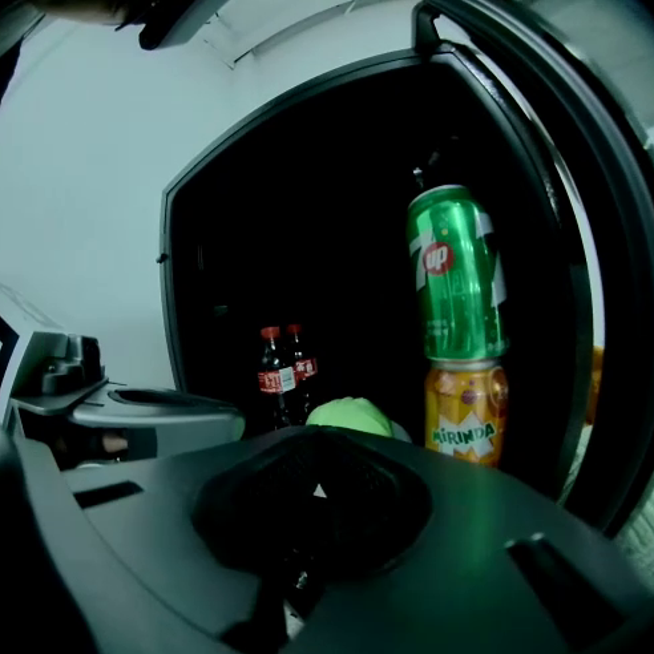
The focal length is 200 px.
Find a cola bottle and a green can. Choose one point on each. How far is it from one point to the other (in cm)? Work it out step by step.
Cola bottle: pixel (277, 380), depth ≈ 26.5 cm
Green can: pixel (457, 270), depth ≈ 9.8 cm
Offset in the image plane ≈ 17.1 cm
Depth offset = 26.5 - 9.8 = 16.7 cm
Distance = √(offset in the image plane² + depth offset²) = √(17.1² + 16.7²) = 23.9 cm
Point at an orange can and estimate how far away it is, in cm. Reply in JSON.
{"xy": [467, 392], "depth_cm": 10.2}
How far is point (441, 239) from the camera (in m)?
0.100
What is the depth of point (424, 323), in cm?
12.4
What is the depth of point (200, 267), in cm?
22.4
